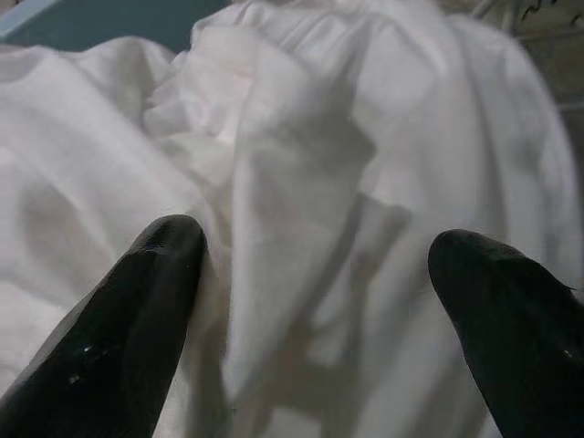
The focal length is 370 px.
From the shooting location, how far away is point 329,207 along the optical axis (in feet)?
0.344

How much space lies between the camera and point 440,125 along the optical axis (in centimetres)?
13.7

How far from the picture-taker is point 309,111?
0.371 ft

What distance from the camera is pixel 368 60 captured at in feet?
0.483

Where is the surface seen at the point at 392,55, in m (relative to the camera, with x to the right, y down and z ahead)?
(0.040, -0.066, 0.149)

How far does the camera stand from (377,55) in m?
0.149

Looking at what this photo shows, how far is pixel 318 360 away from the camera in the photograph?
3.96 inches

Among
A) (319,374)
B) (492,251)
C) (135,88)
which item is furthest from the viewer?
(135,88)

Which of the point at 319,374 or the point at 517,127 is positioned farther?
the point at 517,127

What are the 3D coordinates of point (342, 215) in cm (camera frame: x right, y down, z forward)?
(1.4, -0.1, 10.7)

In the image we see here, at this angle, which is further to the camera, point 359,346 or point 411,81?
point 411,81

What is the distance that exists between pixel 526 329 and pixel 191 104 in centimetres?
12.8

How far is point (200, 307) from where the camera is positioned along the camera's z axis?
81mm

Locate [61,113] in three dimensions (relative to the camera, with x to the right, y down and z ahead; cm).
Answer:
(-7.3, -3.3, 11.6)

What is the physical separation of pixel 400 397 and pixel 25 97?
15.0cm

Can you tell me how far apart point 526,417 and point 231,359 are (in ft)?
0.181

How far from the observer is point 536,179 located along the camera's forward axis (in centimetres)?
14.9

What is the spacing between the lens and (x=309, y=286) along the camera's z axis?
9.0 centimetres

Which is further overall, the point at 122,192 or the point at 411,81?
the point at 411,81

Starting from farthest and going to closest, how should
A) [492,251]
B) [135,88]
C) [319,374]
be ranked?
1. [135,88]
2. [319,374]
3. [492,251]

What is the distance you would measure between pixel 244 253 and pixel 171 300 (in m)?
0.018

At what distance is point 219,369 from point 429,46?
0.146 metres

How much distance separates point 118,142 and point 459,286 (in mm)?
102
